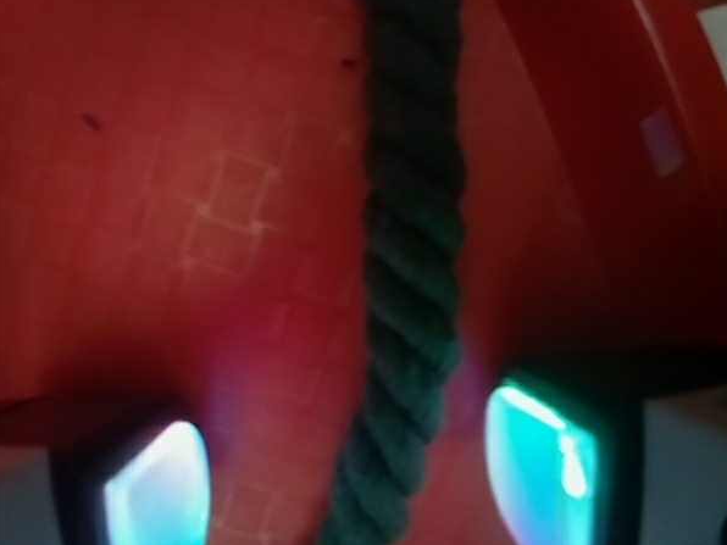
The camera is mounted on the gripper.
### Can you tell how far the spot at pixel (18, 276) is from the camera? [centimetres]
7.8 cm

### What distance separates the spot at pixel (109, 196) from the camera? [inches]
3.1 in

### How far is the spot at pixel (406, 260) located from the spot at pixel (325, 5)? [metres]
0.053 m

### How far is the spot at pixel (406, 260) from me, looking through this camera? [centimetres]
7.2 cm

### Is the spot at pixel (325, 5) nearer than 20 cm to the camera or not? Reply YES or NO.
YES

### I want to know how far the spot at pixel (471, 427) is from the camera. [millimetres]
80 mm

